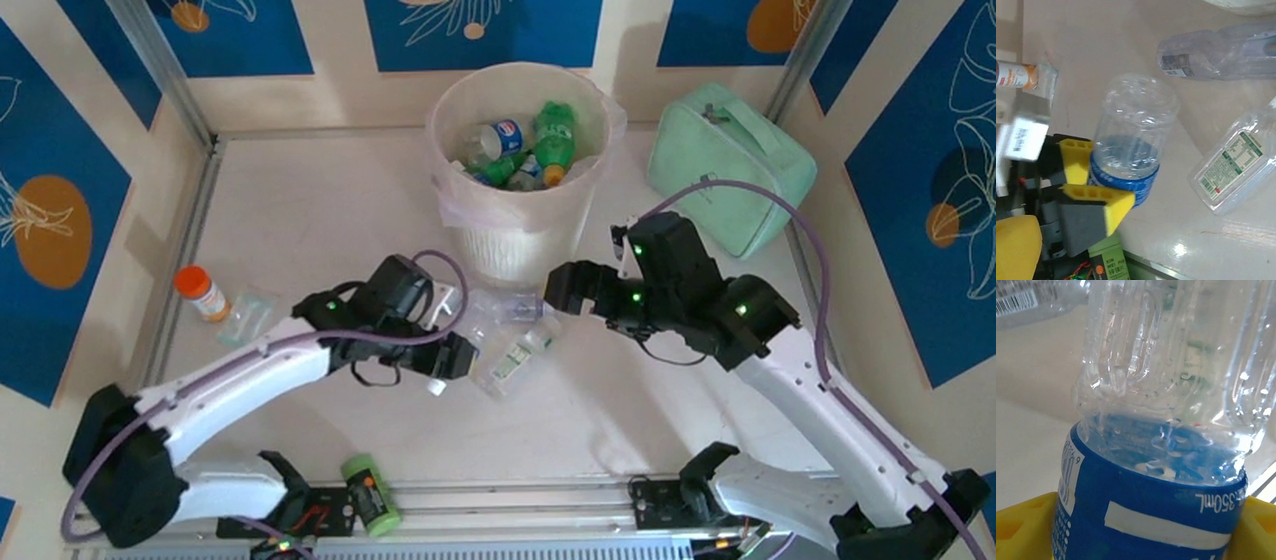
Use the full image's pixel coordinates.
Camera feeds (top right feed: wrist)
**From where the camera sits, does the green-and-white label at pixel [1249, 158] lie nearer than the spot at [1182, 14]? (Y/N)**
Y

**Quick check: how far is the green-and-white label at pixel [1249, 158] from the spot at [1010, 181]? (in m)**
~0.204 m

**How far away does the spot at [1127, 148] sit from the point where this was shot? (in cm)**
Depth: 25.2 cm.

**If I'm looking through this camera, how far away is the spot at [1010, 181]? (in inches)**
About 9.8 in.

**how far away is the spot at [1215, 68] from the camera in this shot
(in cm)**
Roughly 30.0 cm.

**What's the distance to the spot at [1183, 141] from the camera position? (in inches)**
Close to 15.1 in.

